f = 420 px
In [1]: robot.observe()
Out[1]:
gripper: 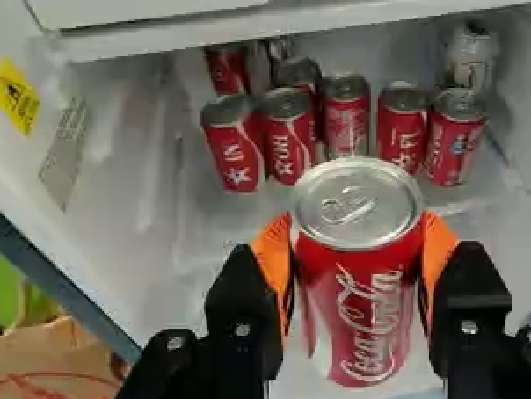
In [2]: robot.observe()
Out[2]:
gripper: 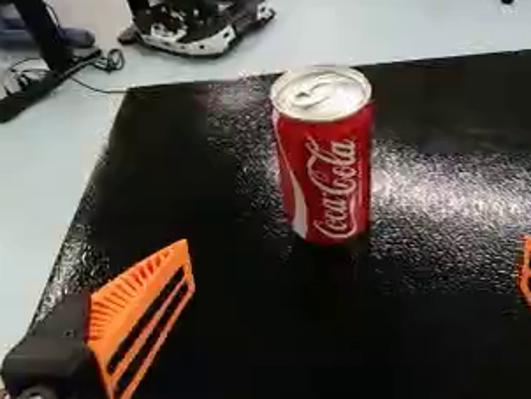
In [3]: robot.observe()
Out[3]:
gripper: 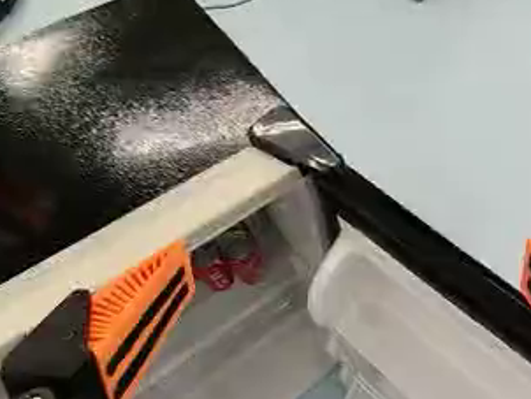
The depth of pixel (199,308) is seventy-four centimetres.
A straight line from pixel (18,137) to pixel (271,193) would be twenty-seven centimetres long.
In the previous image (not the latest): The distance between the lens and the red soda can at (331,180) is twenty-three centimetres.
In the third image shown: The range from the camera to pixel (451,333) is thirty-three centimetres.
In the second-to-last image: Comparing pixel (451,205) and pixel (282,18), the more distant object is pixel (282,18).
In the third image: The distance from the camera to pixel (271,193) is thirty-eight centimetres.
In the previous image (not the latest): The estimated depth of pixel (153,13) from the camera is two hundred twenty-one centimetres.
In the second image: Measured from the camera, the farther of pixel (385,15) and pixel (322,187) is pixel (385,15).
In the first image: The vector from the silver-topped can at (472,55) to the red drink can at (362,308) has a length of thirty-three centimetres.
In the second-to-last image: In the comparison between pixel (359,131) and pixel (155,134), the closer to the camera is pixel (359,131).
